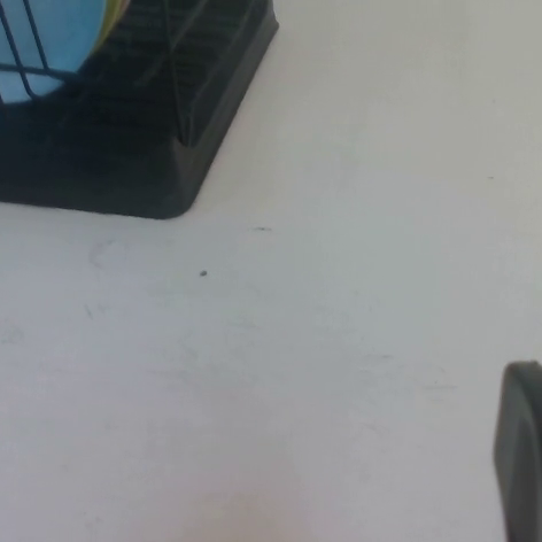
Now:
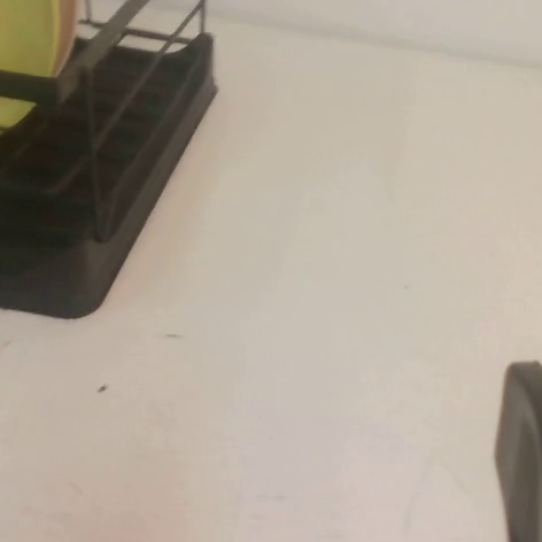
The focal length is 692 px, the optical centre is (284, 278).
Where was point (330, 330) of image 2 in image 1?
[412, 215]
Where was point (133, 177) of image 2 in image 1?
[210, 91]
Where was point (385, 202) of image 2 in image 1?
[455, 106]
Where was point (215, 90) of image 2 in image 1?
[276, 25]
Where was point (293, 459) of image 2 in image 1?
[388, 320]
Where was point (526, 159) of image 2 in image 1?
out of view
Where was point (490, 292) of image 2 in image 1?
out of view
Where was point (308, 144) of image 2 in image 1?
[373, 63]
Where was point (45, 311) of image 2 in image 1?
[140, 214]
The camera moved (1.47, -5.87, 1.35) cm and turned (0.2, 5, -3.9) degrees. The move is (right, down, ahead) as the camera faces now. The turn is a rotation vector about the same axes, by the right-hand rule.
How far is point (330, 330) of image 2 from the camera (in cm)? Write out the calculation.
Same point in image 1: (412, 215)
Lens distortion: small
Without the rotation = (412, 215) rotated by (-0.2, -5, 3.9) degrees = (354, 225)
Parallax in y = 225 - 330 = -105 px
Pixels from centre = 225 - 278 = -53 px
Depth = (focal length * move down - pixels from centre * move ahead) / parallax = (692 * (-5.87) - (-53) * 1.35) / (-105) = (-4062.04 - (-71.55)) / (-105) = -3990.49 / (-105) = 38.0 cm
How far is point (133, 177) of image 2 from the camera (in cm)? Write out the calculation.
Same point in image 1: (210, 91)
Lens distortion: small
Without the rotation = (210, 91) rotated by (-0.2, -5, 3.9) degrees = (161, 85)
Parallax in y = 85 - 177 = -92 px
Pixels from centre = 85 - 278 = -193 px
Depth = (focal length * move down - pixels from centre * move ahead) / parallax = (692 * (-5.87) - (-193) * 1.35) / (-92) = (-4062.04 - (-260.55)) / (-92) = -3801.49 / (-92) = 41.3 cm
